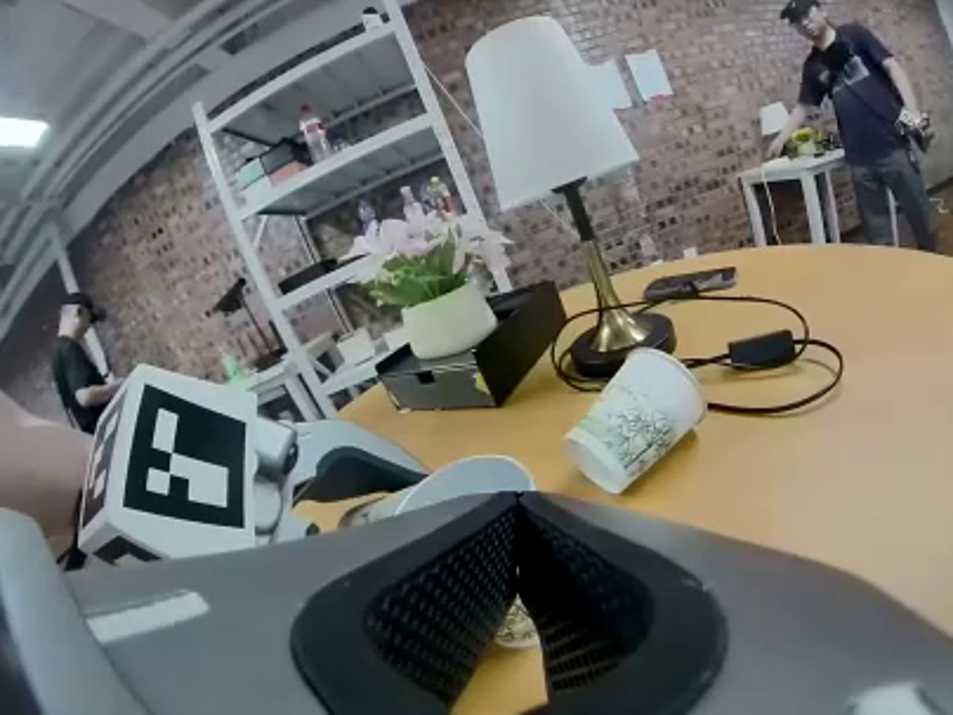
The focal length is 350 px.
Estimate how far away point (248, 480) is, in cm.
12.5
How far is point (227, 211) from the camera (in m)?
1.20
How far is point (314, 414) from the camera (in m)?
1.53
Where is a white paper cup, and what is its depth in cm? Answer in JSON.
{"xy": [652, 402], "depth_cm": 22.4}
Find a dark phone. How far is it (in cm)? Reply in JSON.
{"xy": [711, 279], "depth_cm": 50.5}
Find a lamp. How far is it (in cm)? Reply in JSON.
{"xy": [553, 133], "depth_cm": 29.7}
